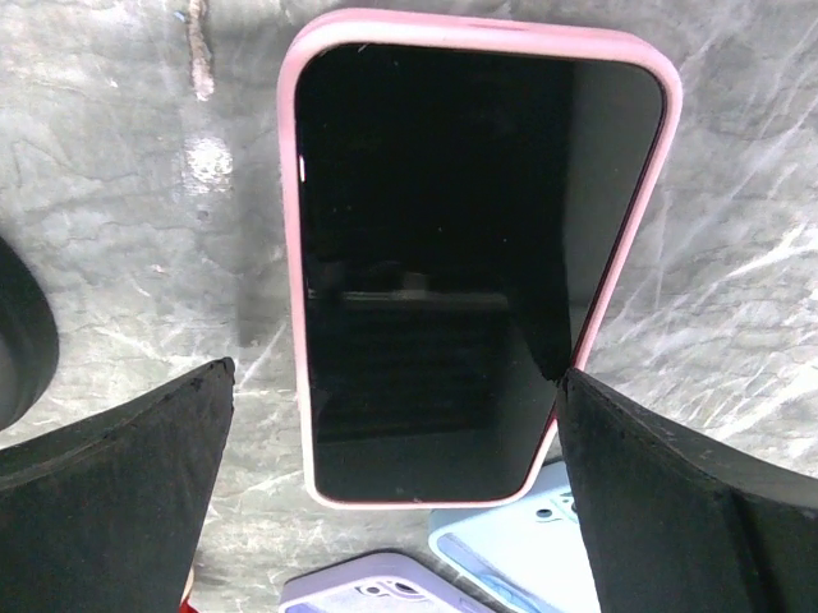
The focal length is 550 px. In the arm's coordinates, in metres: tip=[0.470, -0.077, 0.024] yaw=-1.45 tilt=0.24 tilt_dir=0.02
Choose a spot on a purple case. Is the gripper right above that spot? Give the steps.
Purple case: pixel (384, 581)
Going straight down, the gripper lands at: (395, 374)
Gap right in the picture ≈ -0.008 m
Gap up in the picture ≈ -0.143 m
Picture right, in the arm's axes = (cos(yaw), sin(yaw)) = (cos(-1.45), sin(-1.45)) = (0.121, -0.993)
Picture up, in the arm's axes = (-sin(yaw), cos(yaw)) = (0.993, 0.121)
Move = gap right × picture right + gap up × picture up = -0.008 × (0.121, -0.993) + (-0.143) × (0.993, 0.121) = (-0.143, -0.009) m
Goal = tip + move = (0.470, -0.077) + (-0.143, -0.009) = (0.327, -0.086) m
Length of the move = √((-0.143)² + (-0.009)²) = 0.143 m
Lined up (within 0.02 m)? 0.143 ≥ 0.02, so no
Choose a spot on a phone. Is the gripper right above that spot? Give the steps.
Phone: pixel (477, 130)
Going straight down, the gripper lands at: (395, 374)
Gap right in the picture ≈ 0.017 m
Gap up in the picture ≈ 0.066 m
Picture right, in the arm's axes = (cos(yaw), sin(yaw)) = (cos(-1.45), sin(-1.45)) = (0.121, -0.993)
Picture up, in the arm's axes = (-sin(yaw), cos(yaw)) = (0.993, 0.121)
Move = gap right × picture right + gap up × picture up = 0.017 × (0.121, -0.993) + 0.066 × (0.993, 0.121) = (0.068, -0.009) m
Goal = tip + move = (0.470, -0.077) + (0.068, -0.009) = (0.538, -0.086) m
Length of the move = √(0.068² + (-0.009)²) = 0.069 m
Lined up (within 0.02 m)? 0.069 ≥ 0.02, so no
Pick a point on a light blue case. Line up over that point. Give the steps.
Light blue case: pixel (511, 545)
Going straight down, the gripper lands at: (395, 374)
Gap right in the picture ≈ 0.047 m
Gap up in the picture ≈ -0.117 m
Picture right, in the arm's axes = (cos(yaw), sin(yaw)) = (cos(-1.45), sin(-1.45)) = (0.121, -0.993)
Picture up, in the arm's axes = (-sin(yaw), cos(yaw)) = (0.993, 0.121)
Move = gap right × picture right + gap up × picture up = 0.047 × (0.121, -0.993) + (-0.117) × (0.993, 0.121) = (-0.110, -0.061) m
Goal = tip + move = (0.470, -0.077) + (-0.110, -0.061) = (0.360, -0.138) m
Length of the move = √((-0.110)² + (-0.061)²) = 0.126 m
Already lined up (within 0.02 m)? 0.126 ≥ 0.02, so no
